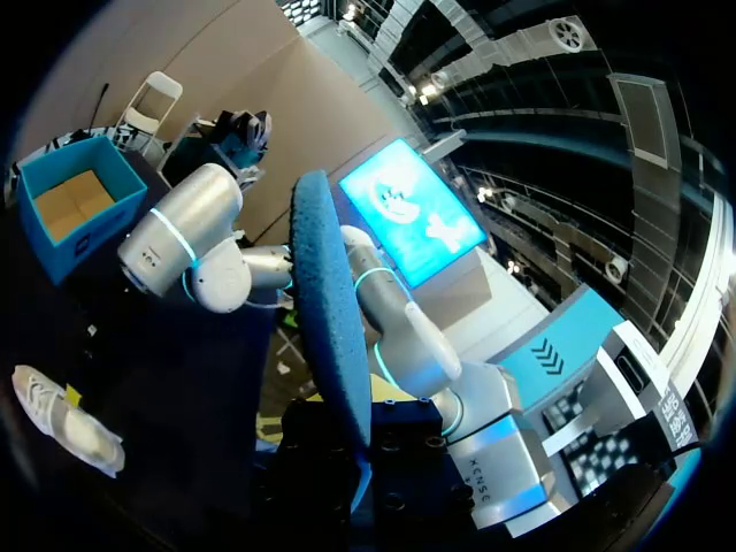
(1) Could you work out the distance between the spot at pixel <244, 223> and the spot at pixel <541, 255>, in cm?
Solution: ~630.1 centimeters
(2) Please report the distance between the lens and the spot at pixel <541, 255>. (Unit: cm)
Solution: ~498.2 centimeters
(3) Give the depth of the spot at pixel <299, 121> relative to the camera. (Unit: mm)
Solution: ~1780 millimeters
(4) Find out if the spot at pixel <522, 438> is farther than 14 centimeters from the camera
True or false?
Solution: true
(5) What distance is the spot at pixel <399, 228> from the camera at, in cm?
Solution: ~170.1 centimeters
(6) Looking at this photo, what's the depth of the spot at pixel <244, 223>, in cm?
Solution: ~214.3 centimeters
